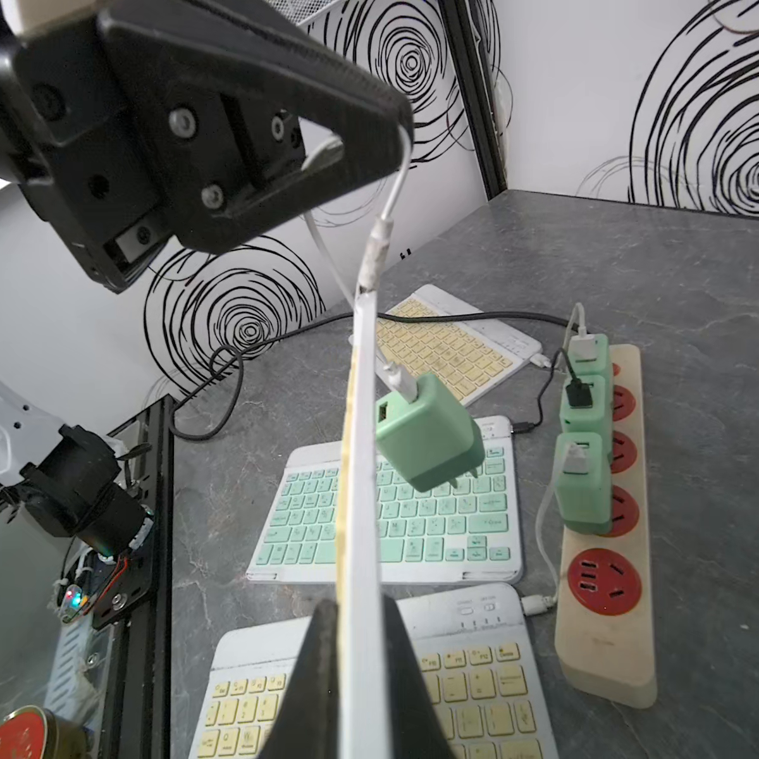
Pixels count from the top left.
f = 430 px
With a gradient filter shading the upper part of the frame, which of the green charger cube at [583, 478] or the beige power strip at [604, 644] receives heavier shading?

the green charger cube

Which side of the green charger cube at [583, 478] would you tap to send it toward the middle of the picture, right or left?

right

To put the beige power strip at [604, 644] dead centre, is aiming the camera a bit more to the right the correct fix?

yes

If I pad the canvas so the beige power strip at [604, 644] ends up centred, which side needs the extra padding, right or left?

right

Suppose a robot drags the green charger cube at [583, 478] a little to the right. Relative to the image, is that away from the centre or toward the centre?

away from the centre

